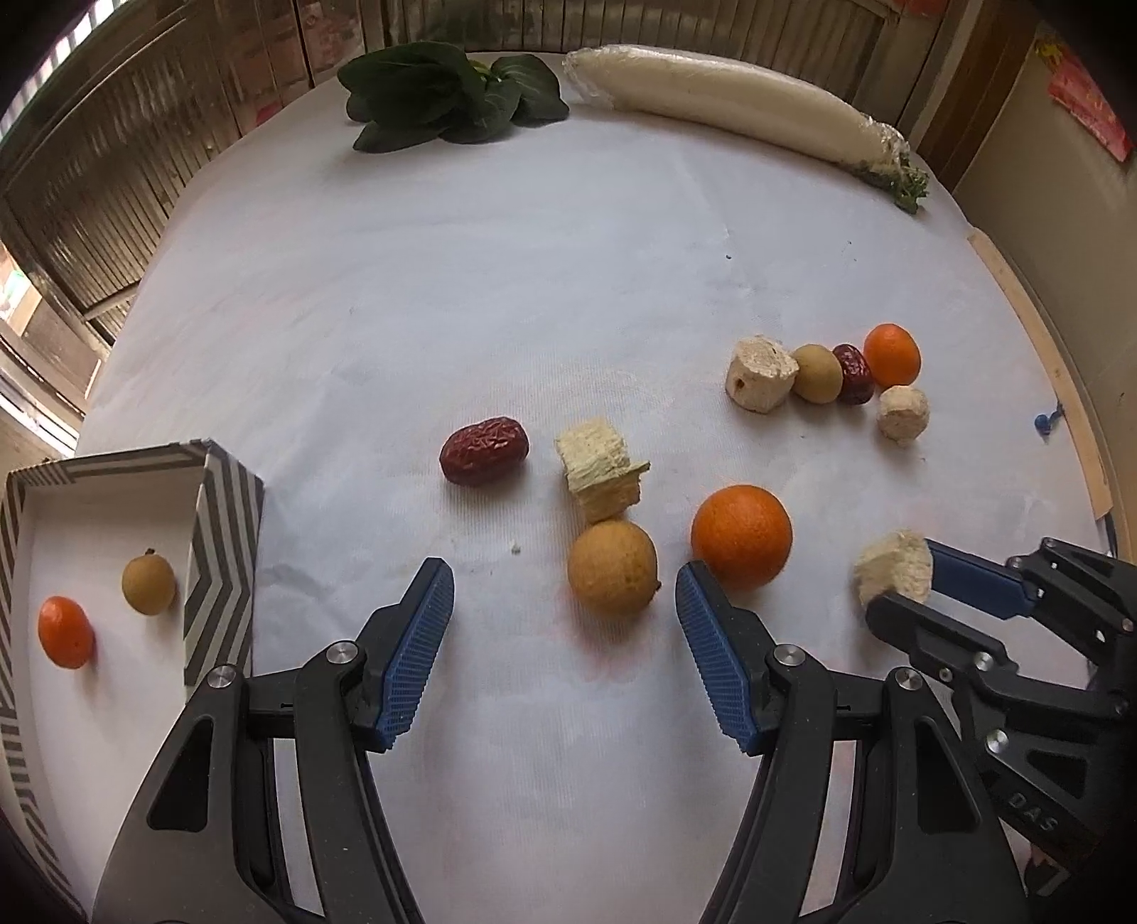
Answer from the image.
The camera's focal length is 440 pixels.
Question: In the image, which direction should the small yellow-brown fruit near x=818, y=379 be nudged to increase its distance from the tan round fruit near x=613, y=569, left or right?
Answer: Right.

Question: If things can only be pushed rightward in the camera's view, which of the long white radish near x=862, y=146 or the tan round fruit near x=613, y=569 should be pushed to widen the gap between them?
Answer: The long white radish.

Question: Would the lens need a longer focus distance for the tan round fruit near x=613, y=569 than for the long white radish near x=862, y=146?
Answer: No.

